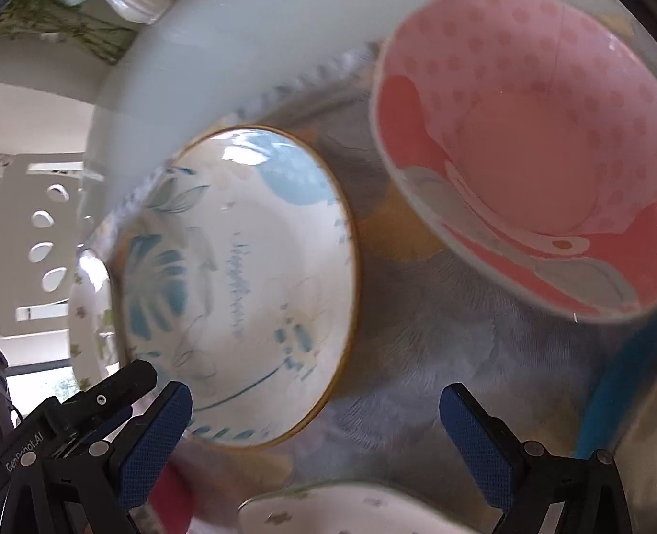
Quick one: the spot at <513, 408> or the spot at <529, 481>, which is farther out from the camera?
spot at <513, 408>
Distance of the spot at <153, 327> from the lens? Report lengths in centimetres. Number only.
24.4
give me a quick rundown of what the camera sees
A white plate with blue leaf patterns and a pink and red bowl sit on a grey patterned surface, with parts of other dishes around them. The gripper's two dark jaws come in from the bottom of the view. A pale panel with leaf-shaped cutouts is visible off to the left.
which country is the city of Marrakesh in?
Marrakesh is in Morocco.
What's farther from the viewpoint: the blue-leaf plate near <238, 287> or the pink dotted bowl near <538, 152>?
blue-leaf plate
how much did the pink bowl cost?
Can't tell what it cost from a photo.
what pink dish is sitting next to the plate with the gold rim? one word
Bowl
